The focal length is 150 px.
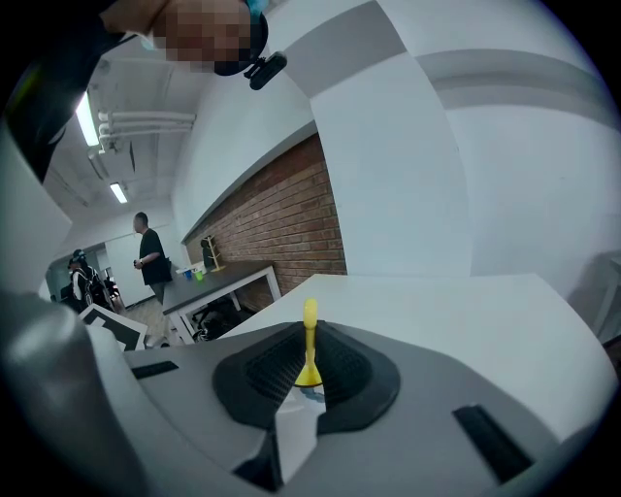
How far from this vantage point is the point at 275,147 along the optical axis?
2.123 ft

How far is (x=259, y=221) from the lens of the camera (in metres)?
1.104

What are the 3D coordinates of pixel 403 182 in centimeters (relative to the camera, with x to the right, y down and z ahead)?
(25.7, -18.8, 35.3)

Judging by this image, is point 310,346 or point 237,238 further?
point 237,238

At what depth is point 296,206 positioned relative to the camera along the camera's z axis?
0.847 metres

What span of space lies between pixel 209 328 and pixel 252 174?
1701 millimetres

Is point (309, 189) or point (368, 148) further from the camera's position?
point (309, 189)

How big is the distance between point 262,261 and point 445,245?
1157mm

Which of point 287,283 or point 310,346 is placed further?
point 287,283

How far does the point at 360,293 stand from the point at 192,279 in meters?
1.442

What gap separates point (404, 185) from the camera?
35.4 centimetres

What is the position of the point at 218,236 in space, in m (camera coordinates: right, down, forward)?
(-1.214, -0.171, 1.713)

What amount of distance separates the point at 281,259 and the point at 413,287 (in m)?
0.873

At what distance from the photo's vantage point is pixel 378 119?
327 mm

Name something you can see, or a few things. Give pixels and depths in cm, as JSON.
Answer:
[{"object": "brush", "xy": [310, 343], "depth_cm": 10.4}]

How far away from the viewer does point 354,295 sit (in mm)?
402

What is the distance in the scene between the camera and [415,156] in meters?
0.309

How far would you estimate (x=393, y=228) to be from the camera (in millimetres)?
407
